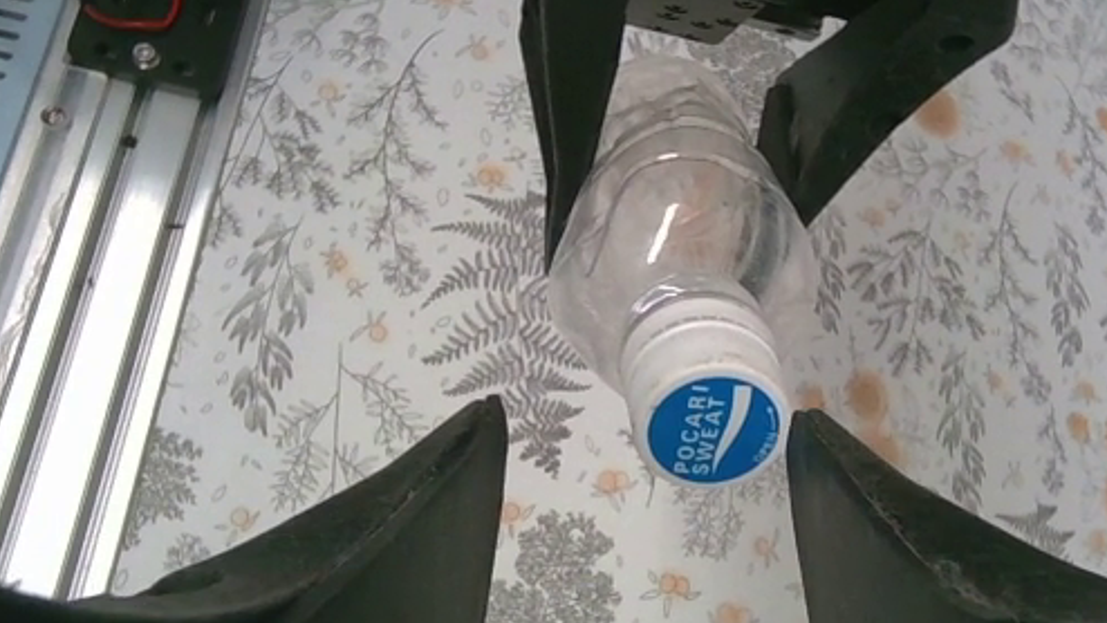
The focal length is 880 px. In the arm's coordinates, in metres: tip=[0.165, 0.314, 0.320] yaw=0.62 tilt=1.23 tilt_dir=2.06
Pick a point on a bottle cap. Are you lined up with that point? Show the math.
Bottle cap: at (709, 413)
Where the gripper would land, going straight down: (627, 438)
Offset right in the picture: about 0.013 m
Offset up in the picture: about 0.005 m
Picture right, in the arm's axes = (cos(yaw), sin(yaw)) = (cos(0.62), sin(0.62)) = (0.814, 0.581)
Picture up, in the arm's axes = (-sin(yaw), cos(yaw)) = (-0.581, 0.814)
Move = offset right * picture right + offset up * picture up = 0.013 * (0.814, 0.581) + 0.005 * (-0.581, 0.814) = (0.008, 0.012) m
New position = tip + move = (0.165, 0.314) + (0.008, 0.012) = (0.173, 0.326) m
Length of the move = sqrt(0.008^2 + 0.012^2) = 0.014 m
Lined up (within 0.02 m)? 0.014 < 0.02, so yes
